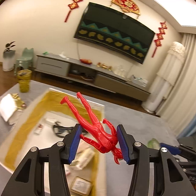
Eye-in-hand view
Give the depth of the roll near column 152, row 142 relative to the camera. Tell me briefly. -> 14.6 cm, roughly.
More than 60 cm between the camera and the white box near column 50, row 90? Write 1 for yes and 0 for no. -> 0
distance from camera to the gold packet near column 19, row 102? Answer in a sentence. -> It's roughly 26.9 cm from the lens.
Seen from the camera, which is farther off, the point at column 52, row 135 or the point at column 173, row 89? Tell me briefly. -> The point at column 173, row 89.
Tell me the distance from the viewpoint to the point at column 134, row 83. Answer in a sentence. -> The camera is 179.1 cm from the point at column 134, row 83.
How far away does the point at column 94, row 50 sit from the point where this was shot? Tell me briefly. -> Roughly 158.0 cm from the viewpoint.
